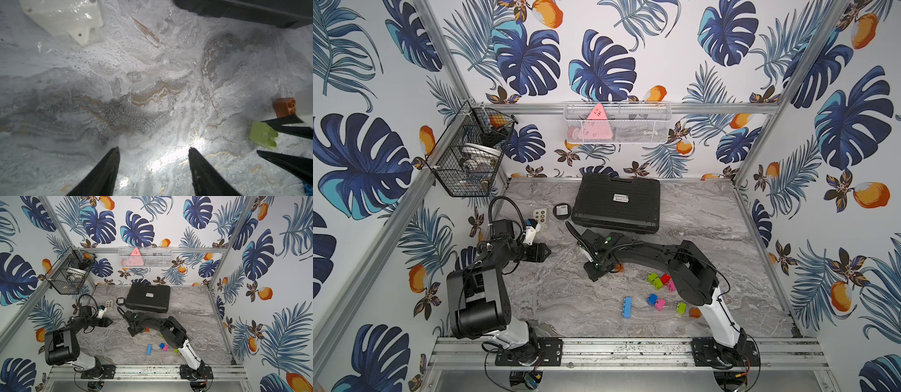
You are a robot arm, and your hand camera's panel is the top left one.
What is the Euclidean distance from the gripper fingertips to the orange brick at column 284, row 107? 27.3 centimetres
